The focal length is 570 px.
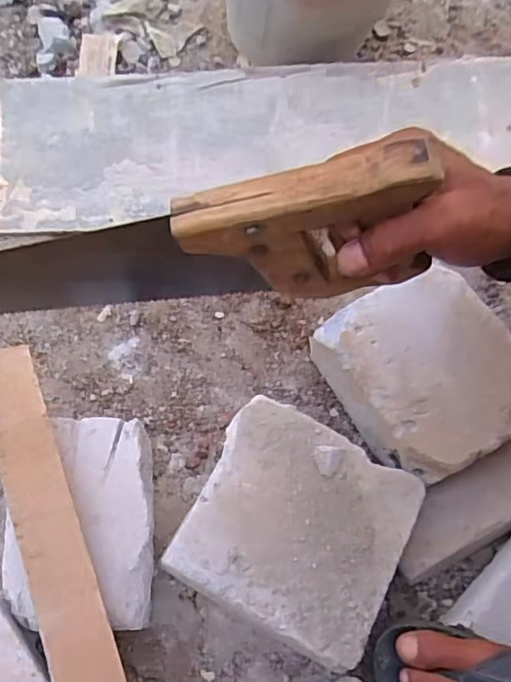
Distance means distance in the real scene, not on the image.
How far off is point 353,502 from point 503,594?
0.154 metres

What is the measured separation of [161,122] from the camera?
0.745 metres

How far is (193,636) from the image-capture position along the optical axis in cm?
53.4

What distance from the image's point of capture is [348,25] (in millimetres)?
760

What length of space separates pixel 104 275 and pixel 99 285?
16 millimetres

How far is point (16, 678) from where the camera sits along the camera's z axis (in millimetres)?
424

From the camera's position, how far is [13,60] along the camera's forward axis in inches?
32.45

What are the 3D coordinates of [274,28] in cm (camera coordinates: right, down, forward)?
(0.9, -36.1, 74.1)

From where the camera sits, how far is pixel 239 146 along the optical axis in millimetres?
744

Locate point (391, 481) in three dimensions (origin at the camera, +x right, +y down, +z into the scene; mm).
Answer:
(124, 144, 561)

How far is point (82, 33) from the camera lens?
85.4 cm

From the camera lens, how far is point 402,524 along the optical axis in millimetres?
546

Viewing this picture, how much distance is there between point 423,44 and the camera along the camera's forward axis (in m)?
0.912

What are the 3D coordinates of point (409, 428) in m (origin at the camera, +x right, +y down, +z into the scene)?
(0.142, 0.094, 0.578)
